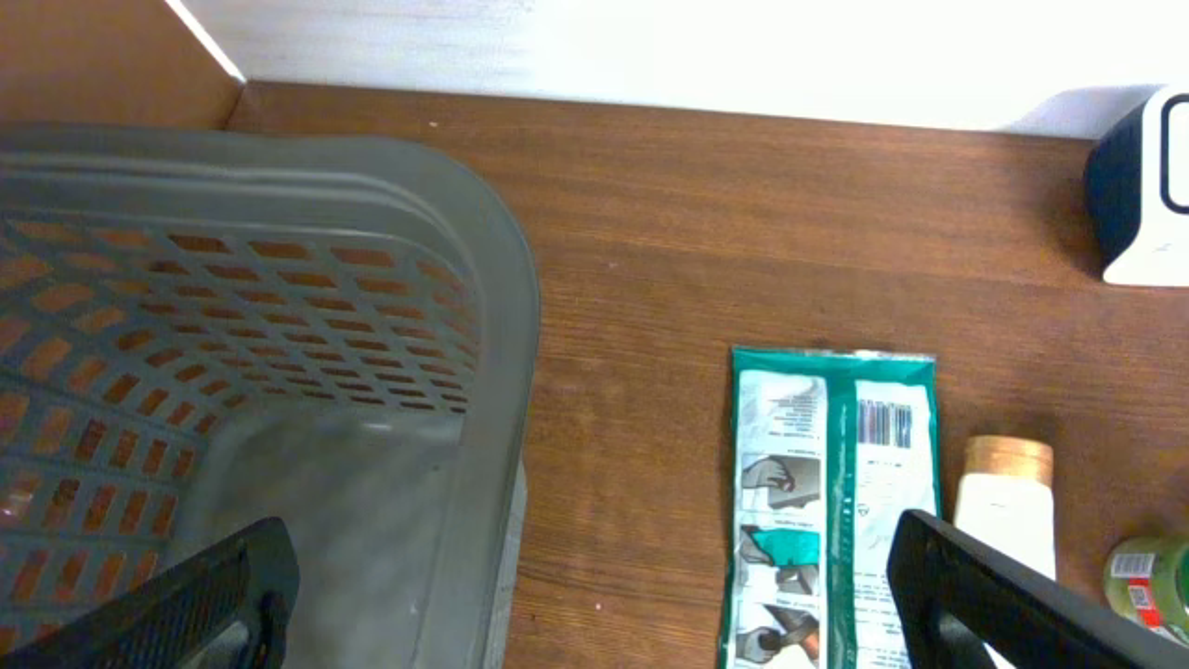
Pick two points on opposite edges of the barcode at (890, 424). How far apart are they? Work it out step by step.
Real size: about 3.5 cm
Edges: (859, 421), (910, 426)
Apparent size = sqrt((910 - 859)^2 + (426 - 421)^2) = 51 px
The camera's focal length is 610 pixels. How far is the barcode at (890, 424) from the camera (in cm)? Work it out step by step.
Depth = focal length * real size / apparent size = 610 * 3.5 / 51 = 41.9 cm
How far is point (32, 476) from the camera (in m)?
0.309
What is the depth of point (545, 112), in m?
0.566
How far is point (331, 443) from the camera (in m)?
0.426
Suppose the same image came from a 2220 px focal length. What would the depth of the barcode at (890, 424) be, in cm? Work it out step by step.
Depth = focal length * real size / apparent size = 2220 * 3.5 / 51 = 152.4 cm
